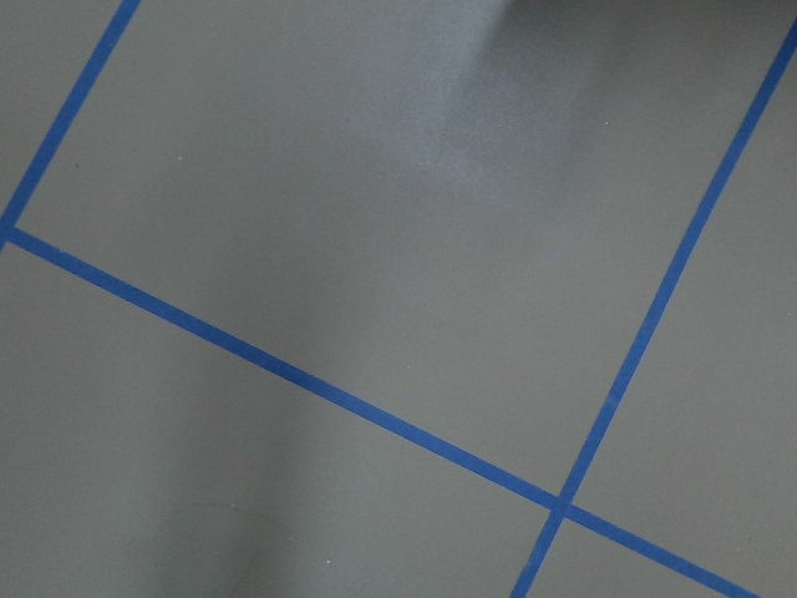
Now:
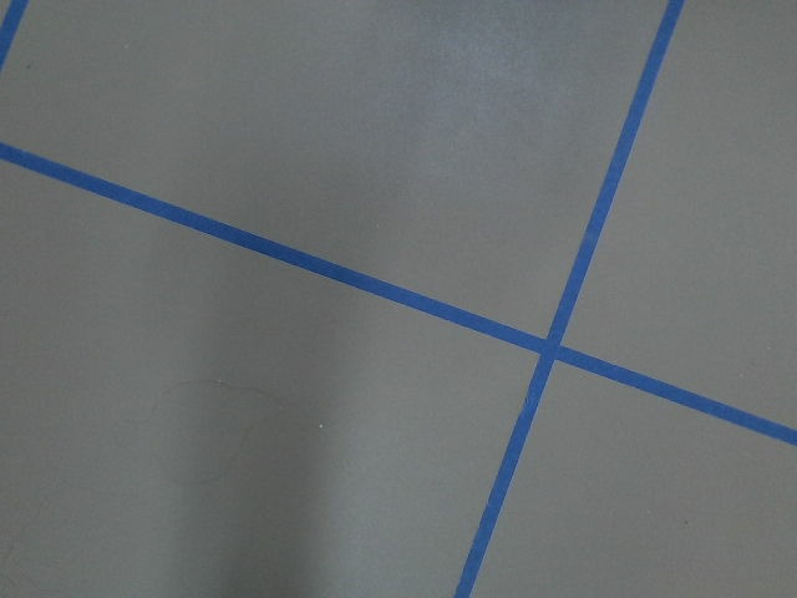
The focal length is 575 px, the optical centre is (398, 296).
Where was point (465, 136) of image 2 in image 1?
[502, 288]
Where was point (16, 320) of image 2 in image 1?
[31, 423]
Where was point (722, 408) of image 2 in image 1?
[718, 580]
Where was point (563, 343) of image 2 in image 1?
[574, 502]
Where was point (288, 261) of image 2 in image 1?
[314, 392]
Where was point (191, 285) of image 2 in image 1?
[213, 406]
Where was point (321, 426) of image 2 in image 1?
[327, 561]
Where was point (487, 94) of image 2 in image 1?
[529, 250]
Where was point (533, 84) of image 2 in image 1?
[574, 245]
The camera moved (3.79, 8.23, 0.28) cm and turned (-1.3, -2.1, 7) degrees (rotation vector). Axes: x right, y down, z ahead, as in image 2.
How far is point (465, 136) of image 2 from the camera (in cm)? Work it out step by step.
Match in image 1: (502, 288)
Lens distortion: small
Without the rotation = (502, 288) rotated by (1.3, 2.1, -7) degrees = (521, 261)
Parallax in y = 261 - 136 = 125 px
Pixels from centre = 261 - 296 = -35 px
Depth = (focal length * move down - pixels from centre * move ahead) / parallax = (575 * 8.23 - (-35) * 0.28) / 125 = (4732.25 - (-9.8)) / 125 = 4742.05 / 125 = 37.9 cm
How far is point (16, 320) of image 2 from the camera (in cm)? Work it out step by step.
Match in image 1: (31, 423)
Lens distortion: small
Without the rotation = (31, 423) rotated by (1.3, 2.1, -7) degrees = (79, 448)
Parallax in y = 448 - 320 = 128 px
Pixels from centre = 448 - 296 = 152 px
Depth = (focal length * move down - pixels from centre * move ahead) / parallax = (575 * 8.23 - 152 * 0.28) / 128 = (4732.25 - 42.56) / 128 = 4689.69 / 128 = 36.6 cm
